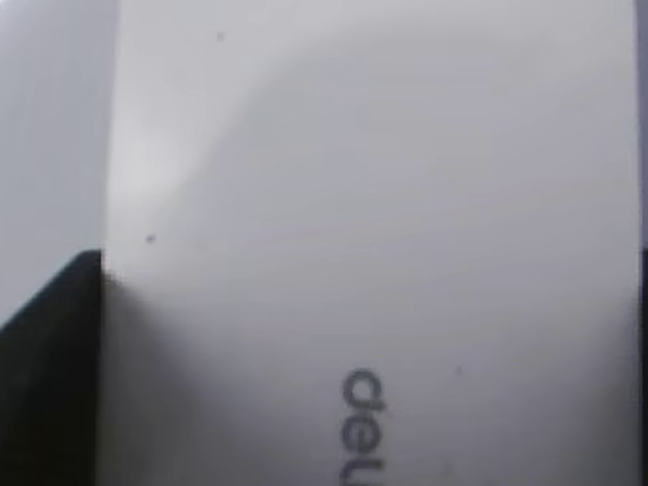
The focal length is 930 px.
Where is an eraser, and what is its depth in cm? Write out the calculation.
Position in the image: (372, 189)
Edges: (103, 247), (641, 250)
Span in the image = sqrt((641 - 103)^2 + (250 - 247)^2) = 538 px
Real span: about 6.1 cm
Distance from the camera = focal length * real span / span in the image = 930 * 6.1 / 538 = 10.5 cm
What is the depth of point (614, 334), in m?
0.104
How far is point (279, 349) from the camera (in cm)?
10.5
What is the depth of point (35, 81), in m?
0.138
